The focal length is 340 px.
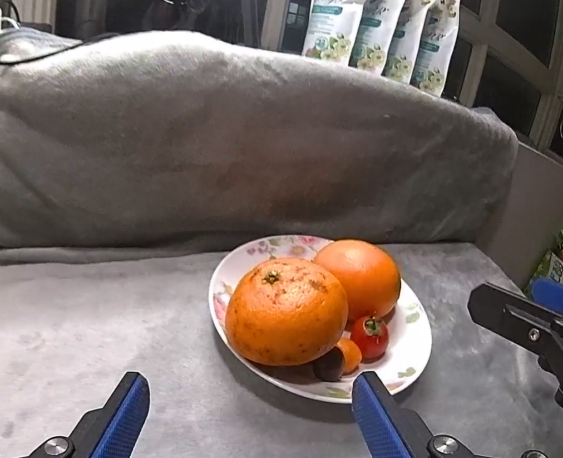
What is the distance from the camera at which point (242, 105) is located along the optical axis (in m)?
0.267

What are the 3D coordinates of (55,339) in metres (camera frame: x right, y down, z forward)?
(-0.167, 0.076, 0.204)

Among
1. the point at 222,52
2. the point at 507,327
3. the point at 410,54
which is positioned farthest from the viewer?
the point at 410,54

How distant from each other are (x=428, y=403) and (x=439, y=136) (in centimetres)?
28.9

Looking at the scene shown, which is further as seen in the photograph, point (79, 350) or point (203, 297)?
point (203, 297)

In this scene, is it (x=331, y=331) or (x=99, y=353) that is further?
(x=99, y=353)

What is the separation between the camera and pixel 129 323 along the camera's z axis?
235 mm

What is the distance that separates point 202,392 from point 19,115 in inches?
10.15

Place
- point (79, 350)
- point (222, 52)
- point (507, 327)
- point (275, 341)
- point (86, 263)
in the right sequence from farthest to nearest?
point (86, 263)
point (222, 52)
point (79, 350)
point (275, 341)
point (507, 327)

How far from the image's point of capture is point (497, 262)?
58.2cm

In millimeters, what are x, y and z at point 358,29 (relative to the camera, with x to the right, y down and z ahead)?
(126, -320, 469)

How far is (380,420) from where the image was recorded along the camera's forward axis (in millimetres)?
85

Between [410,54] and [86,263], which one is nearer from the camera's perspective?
[86,263]

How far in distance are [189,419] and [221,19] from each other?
1103 mm

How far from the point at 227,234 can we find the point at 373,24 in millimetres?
406

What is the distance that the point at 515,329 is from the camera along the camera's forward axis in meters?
0.110

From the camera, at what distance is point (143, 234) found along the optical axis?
0.304 metres

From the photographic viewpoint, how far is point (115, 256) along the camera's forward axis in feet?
0.981

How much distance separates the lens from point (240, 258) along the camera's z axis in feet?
0.944

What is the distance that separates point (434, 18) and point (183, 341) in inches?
24.94

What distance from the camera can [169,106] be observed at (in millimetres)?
247

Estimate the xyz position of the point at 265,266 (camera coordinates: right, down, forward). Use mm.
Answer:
(-9, 22, 200)

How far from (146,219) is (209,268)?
0.242 feet
